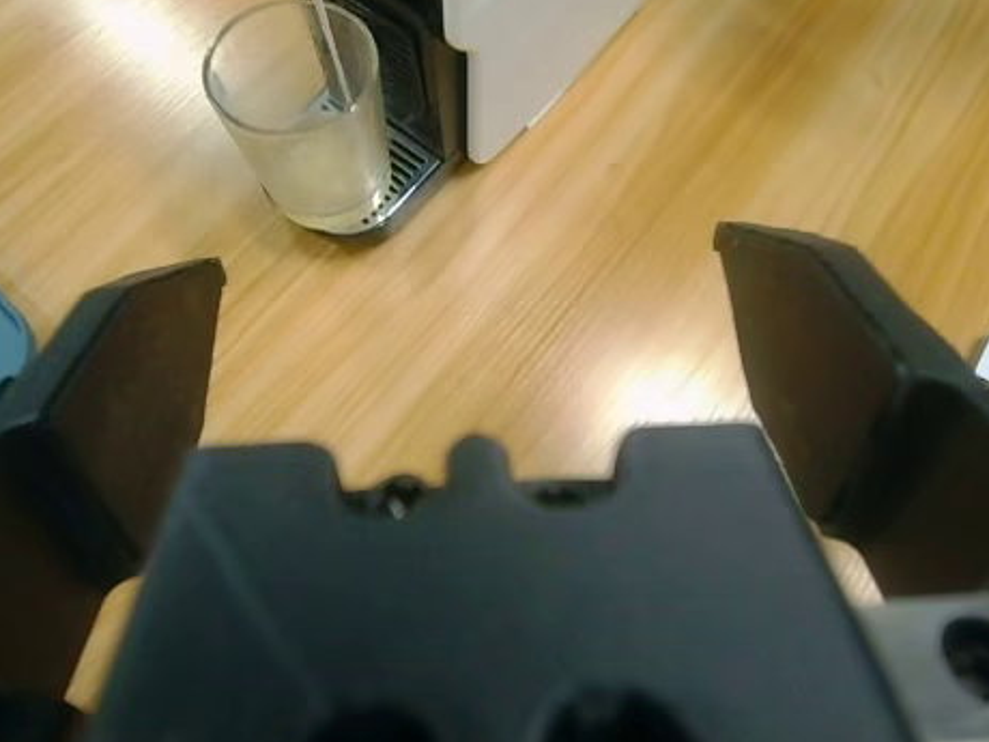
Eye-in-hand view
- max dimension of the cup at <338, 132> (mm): 102
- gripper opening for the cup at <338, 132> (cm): 6
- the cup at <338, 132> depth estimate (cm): 26
